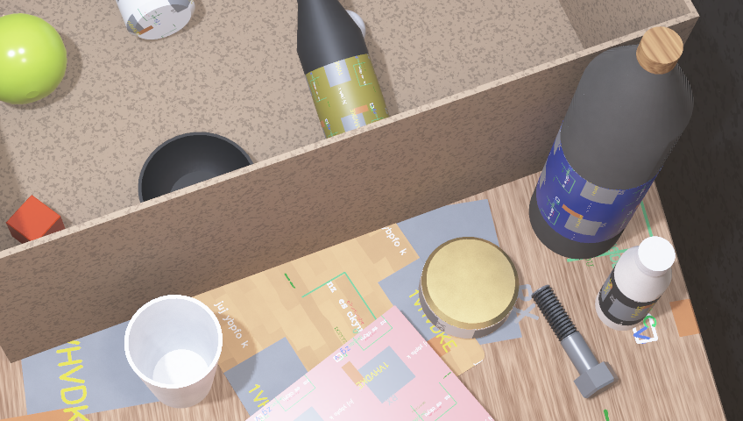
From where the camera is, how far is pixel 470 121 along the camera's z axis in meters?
1.128

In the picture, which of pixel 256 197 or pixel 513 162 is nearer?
pixel 256 197

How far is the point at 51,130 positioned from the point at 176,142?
12.2cm

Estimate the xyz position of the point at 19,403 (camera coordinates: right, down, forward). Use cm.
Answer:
(-29.6, 16.2, 119.0)

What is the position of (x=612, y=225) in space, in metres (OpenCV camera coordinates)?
(0.205, 0.013, 1.205)

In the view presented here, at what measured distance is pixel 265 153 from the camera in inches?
50.82

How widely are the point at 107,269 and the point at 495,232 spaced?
363 mm

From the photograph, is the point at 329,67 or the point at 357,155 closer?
the point at 357,155

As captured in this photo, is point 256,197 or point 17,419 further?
point 17,419

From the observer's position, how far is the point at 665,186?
5.667ft

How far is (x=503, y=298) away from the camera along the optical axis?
1215mm

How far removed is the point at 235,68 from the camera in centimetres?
132.3

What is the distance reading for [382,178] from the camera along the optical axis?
1163 mm

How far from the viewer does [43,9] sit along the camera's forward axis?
1.335 m

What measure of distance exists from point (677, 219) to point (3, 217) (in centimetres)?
82.9

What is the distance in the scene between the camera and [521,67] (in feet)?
4.405

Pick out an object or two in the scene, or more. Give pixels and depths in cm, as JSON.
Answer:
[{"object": "cube", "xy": [33, 221], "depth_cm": 121.6}, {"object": "bottle", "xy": [635, 284], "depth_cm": 116.0}]

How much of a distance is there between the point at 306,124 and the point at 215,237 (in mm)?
210
